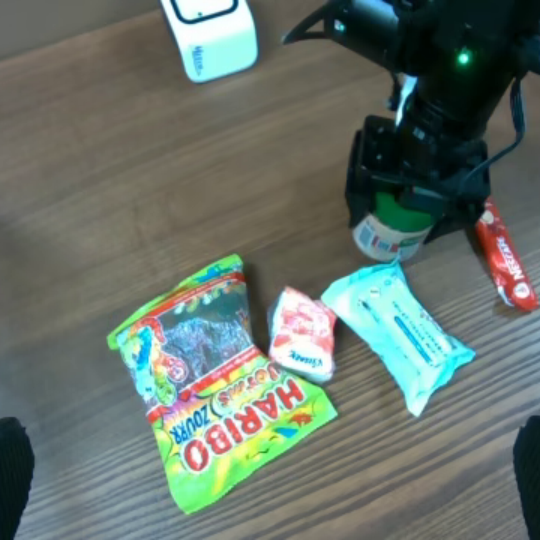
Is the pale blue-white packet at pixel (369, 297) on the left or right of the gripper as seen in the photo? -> right
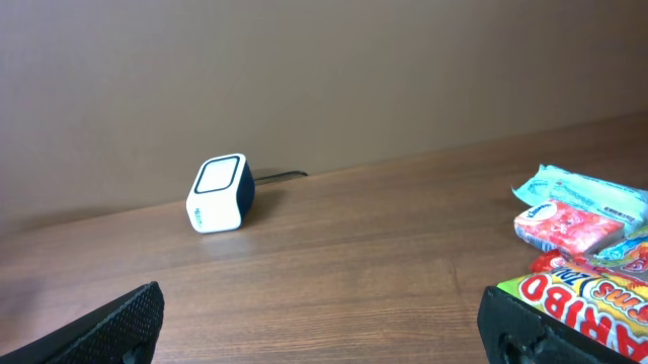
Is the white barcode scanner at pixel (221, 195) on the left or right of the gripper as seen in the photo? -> left
